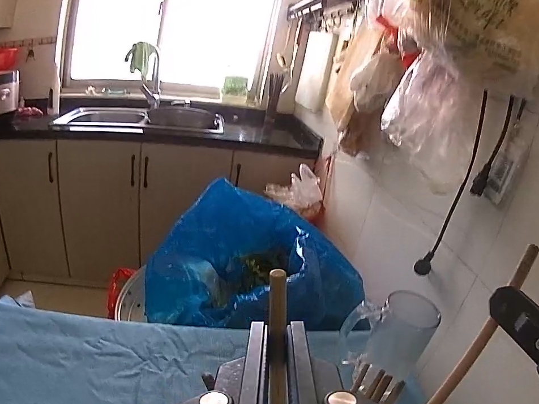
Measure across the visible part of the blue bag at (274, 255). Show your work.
Physical size ≈ 40.5 cm
Edge pixels: (157, 250), (344, 258)
Size in the image = sqrt((344 - 157)^2 + (258 - 250)^2) = 187 px
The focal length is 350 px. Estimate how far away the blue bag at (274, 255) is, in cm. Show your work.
Depth = focal length * physical size / size in the image = 350 * 40.5 / 187 = 75.8 cm
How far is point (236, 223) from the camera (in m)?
0.743
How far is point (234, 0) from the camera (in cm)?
150.4
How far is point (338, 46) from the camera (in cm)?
118.0
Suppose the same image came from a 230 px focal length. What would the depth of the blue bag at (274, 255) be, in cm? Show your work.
Depth = focal length * physical size / size in the image = 230 * 40.5 / 187 = 49.8 cm
